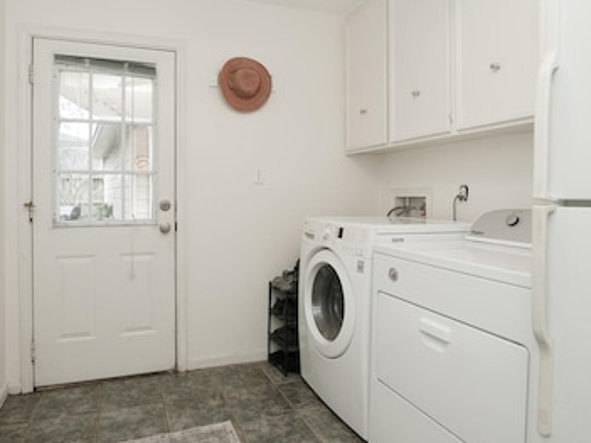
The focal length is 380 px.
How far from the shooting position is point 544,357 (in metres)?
1.01

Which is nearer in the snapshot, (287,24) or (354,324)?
(354,324)

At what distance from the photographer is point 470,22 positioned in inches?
68.3

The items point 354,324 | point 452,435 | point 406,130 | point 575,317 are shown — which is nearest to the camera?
point 575,317

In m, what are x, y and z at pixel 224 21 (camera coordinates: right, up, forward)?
(-0.47, 1.28, 2.34)

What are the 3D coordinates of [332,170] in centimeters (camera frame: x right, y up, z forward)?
(23, 37, 272)

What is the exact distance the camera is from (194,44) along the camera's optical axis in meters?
2.27

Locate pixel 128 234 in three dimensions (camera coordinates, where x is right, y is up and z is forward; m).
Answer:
(-1.02, -0.08, 2.20)

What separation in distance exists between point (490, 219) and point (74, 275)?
2.19 metres

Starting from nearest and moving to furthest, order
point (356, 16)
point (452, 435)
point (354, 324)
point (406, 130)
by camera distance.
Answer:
point (452, 435) → point (354, 324) → point (406, 130) → point (356, 16)

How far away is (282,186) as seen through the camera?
257 cm

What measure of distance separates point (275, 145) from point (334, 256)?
38.2 inches

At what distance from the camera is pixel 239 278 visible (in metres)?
2.49

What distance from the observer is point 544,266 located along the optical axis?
994mm

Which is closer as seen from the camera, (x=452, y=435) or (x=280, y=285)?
(x=452, y=435)

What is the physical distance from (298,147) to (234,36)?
828 mm

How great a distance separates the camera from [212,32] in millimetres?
2309

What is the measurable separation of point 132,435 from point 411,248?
151 centimetres

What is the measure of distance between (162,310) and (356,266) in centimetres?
127

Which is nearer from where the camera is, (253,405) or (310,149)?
(253,405)

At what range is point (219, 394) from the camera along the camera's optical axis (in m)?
2.11

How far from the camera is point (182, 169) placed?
2.25m

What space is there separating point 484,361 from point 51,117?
2.30 m
